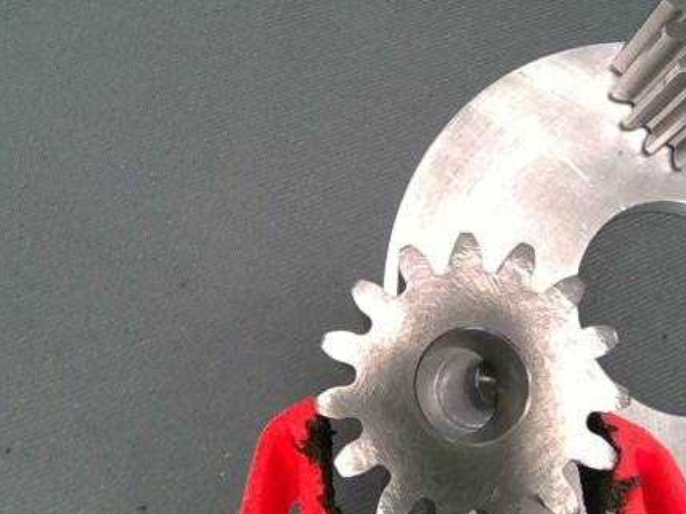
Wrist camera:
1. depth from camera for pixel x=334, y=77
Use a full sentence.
The distance between the lens and pixel x=334, y=77 is 15.3 centimetres.
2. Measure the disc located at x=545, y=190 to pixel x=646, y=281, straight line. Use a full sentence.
The vector from the disc located at x=545, y=190 to pixel x=646, y=281 has a length of 3.3 centimetres.
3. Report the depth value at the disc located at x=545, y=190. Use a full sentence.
The camera sees the disc located at x=545, y=190 at a depth of 13.9 centimetres.
